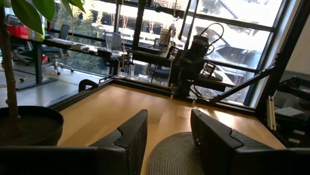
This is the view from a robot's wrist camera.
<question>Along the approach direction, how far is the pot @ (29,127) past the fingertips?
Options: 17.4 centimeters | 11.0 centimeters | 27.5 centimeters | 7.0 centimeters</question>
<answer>11.0 centimeters</answer>
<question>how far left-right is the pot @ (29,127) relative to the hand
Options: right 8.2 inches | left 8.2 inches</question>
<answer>left 8.2 inches</answer>
